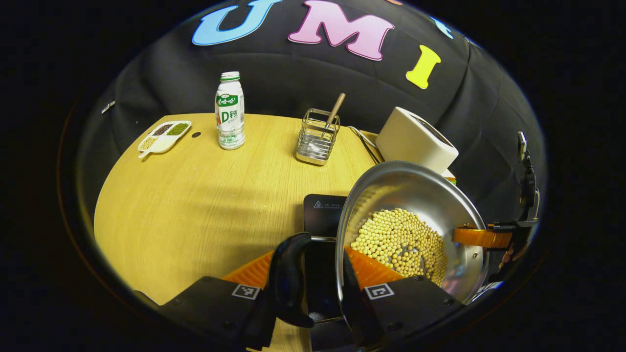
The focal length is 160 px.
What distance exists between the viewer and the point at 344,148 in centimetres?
42.1

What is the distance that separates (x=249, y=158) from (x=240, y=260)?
0.24 meters

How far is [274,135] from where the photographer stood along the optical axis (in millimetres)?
407

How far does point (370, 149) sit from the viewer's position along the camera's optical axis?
1.471 ft

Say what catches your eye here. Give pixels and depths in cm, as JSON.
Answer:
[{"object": "pale wood tabletop", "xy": [195, 205], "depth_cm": 21.2}]

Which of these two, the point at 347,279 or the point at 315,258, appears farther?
the point at 315,258

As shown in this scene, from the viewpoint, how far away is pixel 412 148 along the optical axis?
0.29m

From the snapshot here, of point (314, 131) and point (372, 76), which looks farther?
point (372, 76)

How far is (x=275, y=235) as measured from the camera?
0.21 meters

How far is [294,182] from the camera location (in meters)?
0.30

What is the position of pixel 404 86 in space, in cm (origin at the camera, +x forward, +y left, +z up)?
(46.7, -38.9, 44.3)

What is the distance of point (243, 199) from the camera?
0.813 ft

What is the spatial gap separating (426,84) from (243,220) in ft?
2.83

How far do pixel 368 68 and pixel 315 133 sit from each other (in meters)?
0.43

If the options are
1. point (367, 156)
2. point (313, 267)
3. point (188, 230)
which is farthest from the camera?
point (367, 156)

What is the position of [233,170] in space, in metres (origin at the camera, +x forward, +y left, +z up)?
(0.289, 0.160, 0.019)

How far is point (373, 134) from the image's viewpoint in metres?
0.55

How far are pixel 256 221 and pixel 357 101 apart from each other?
0.58 m
